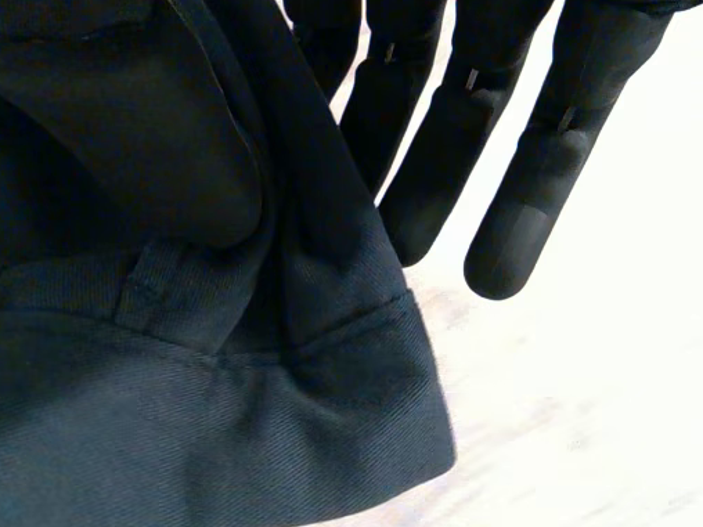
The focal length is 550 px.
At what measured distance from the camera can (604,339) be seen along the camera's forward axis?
23.19 inches

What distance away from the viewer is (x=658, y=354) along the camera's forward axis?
0.596m

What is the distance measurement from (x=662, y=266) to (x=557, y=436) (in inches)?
8.91

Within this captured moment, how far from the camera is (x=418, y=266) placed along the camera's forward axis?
1.869 ft

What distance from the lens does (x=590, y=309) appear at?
59.3 cm

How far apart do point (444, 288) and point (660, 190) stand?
0.926 feet

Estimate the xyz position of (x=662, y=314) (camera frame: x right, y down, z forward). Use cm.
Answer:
(34.1, 5.6, 60.5)

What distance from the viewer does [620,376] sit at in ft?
1.919

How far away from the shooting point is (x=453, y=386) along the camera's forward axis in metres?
0.554

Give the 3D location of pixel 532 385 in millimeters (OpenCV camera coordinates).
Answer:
(187, 127, 568)

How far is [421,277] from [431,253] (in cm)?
2.7

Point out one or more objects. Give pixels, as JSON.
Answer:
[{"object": "cloth", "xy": [101, 411]}]

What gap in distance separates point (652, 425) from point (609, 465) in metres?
0.066

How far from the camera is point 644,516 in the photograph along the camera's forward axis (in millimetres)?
563

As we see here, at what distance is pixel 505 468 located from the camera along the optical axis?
1.799 ft
